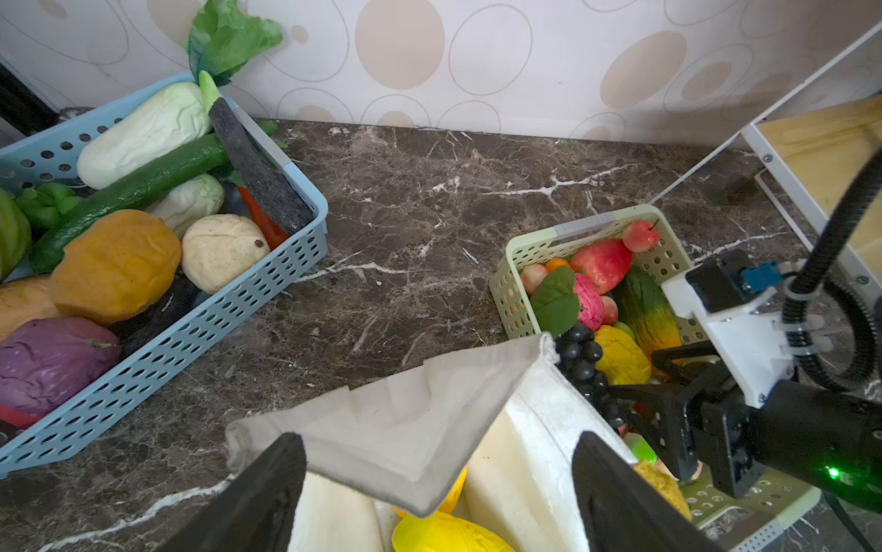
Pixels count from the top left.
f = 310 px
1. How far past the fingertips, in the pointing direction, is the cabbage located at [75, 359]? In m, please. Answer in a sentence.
To be level with the cabbage located at [75, 359], the gripper must still advance 0.097 m.
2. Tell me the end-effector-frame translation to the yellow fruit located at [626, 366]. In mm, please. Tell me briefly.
Move 189 mm right, 122 mm down and 170 mm forward.
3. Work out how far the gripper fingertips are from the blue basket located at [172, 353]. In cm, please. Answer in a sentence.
The separation between the fingertips and the blue basket located at [172, 353] measures 26.9 cm.
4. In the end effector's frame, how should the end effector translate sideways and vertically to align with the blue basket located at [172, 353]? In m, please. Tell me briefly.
Move the gripper 0.215 m left and 0.079 m down.
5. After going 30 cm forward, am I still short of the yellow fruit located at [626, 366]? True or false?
False.
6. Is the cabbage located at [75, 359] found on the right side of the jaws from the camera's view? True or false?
False.
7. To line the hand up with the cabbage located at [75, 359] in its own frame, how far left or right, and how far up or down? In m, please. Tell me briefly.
The gripper should go 0.232 m left and 0.046 m down.
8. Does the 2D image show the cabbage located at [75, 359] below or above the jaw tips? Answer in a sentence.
In the 2D image, the cabbage located at [75, 359] is above the jaw tips.
